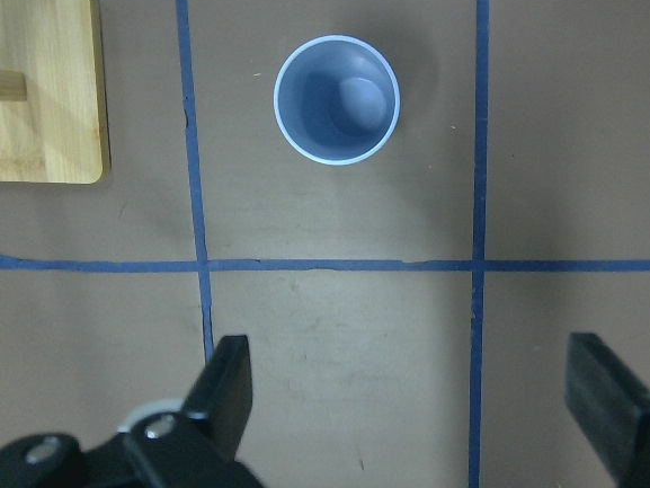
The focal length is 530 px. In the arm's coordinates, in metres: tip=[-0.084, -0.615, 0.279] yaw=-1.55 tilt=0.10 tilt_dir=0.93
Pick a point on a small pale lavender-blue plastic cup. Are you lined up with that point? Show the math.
Small pale lavender-blue plastic cup: at (336, 98)
Spot straight below the gripper: (418, 213)
Error right in the picture ≈ -0.065 m
Error up in the picture ≈ 0.094 m
Picture right, in the arm's axes = (cos(yaw), sin(yaw)) = (cos(-1.55), sin(-1.55)) = (0.021, -1.000)
Picture up, in the arm's axes = (-sin(yaw), cos(yaw)) = (1.000, 0.021)
Move = error right × picture right + error up × picture up = -0.065 × (0.021, -1.000) + 0.094 × (1.000, 0.021) = (0.093, 0.067) m
New position = tip + move = (-0.084, -0.615) + (0.093, 0.067) = (0.009, -0.548) m
Distance to move = √(0.093² + 0.067²) = 0.115 m
Lined up (within 0.02 m)? 0.115 ≥ 0.02, so no
